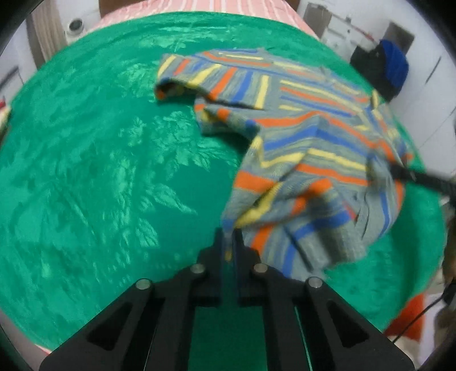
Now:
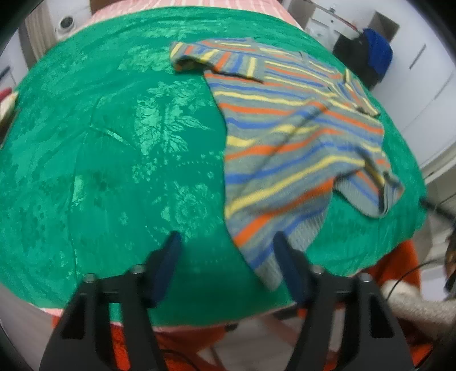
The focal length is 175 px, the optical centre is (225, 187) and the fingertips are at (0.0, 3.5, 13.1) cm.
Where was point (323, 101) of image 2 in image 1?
[352, 139]
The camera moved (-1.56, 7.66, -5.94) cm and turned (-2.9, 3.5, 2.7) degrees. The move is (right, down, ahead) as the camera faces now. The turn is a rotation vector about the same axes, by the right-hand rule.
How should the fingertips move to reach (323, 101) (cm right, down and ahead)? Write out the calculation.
Match in image 1: (352, 139)
Lens distortion: too large to triangulate
Depth by eye ≈ 23.4 cm
Right of the camera ≈ 16.3 cm
Down from the camera ≈ -14.4 cm
Offset = (right, down, depth) - fingertips = (16.3, -14.4, 23.4) - (0.0, 3.5, 13.1) = (16.3, -17.9, 10.3) cm
Between the fingers? no
